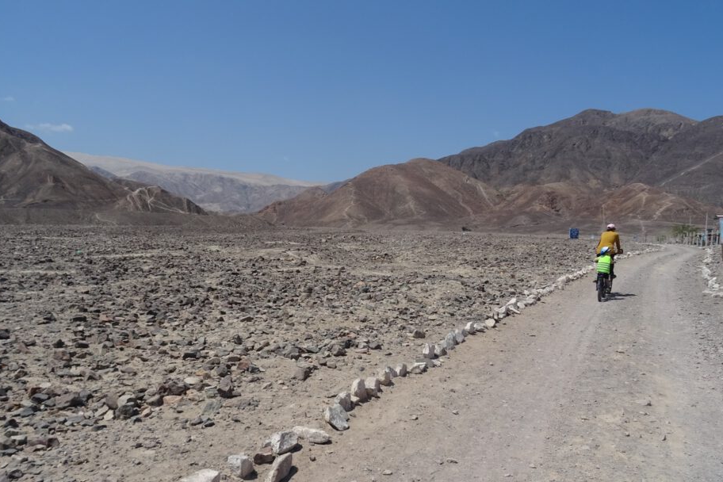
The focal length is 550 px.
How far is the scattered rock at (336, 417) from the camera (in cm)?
561.7
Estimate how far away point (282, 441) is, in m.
4.977
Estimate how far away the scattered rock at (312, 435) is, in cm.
524.2
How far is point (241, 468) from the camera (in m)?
4.547
